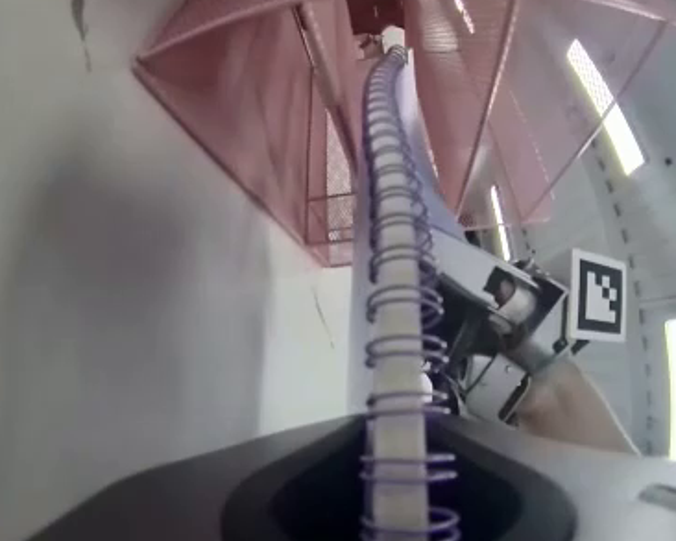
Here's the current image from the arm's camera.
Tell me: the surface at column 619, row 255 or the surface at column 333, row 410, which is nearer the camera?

The surface at column 333, row 410 sits closer.

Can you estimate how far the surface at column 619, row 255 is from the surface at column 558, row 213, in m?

Best guess: 1.215 m.

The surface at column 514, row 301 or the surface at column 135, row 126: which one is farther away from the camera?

The farther one is the surface at column 514, row 301.

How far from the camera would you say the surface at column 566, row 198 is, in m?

Roughly 2.507 m from the viewpoint.

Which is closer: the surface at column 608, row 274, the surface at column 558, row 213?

The closer one is the surface at column 608, row 274.

